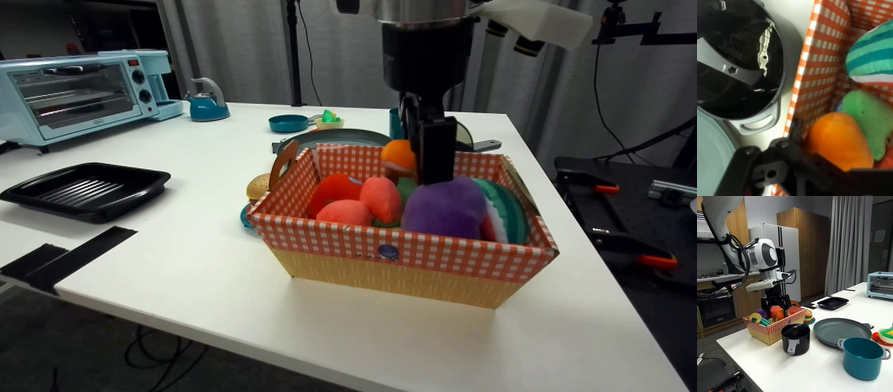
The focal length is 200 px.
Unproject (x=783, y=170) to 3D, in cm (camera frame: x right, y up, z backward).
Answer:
(-0.6, -4.1, -11.3)

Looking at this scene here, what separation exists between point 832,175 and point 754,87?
0.458 ft

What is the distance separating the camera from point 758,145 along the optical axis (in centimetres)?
30.5

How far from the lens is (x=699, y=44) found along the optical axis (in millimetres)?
173

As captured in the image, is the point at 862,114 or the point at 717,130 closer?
the point at 862,114

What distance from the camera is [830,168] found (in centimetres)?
8.7

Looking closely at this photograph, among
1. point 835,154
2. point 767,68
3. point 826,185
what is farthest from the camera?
point 767,68

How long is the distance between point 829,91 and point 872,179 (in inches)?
5.32

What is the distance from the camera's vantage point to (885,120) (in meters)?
0.18

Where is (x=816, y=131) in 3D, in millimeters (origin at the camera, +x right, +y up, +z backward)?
(16, -25, -146)

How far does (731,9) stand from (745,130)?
0.378ft

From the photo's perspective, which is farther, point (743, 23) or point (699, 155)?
point (699, 155)

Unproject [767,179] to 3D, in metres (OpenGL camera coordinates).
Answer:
(-0.016, -0.047, -0.116)

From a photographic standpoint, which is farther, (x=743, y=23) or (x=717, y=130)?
(x=717, y=130)

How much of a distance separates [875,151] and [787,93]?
0.14 meters

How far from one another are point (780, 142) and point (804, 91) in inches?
1.90

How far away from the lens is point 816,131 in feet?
0.48

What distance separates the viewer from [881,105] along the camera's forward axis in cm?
18.7

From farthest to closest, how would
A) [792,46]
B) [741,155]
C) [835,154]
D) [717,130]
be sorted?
[717,130]
[792,46]
[835,154]
[741,155]

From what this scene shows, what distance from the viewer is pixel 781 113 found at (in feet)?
0.91

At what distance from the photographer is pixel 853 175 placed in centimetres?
8.2

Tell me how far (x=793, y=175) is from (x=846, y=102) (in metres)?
0.10

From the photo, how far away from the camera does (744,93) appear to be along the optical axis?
205mm
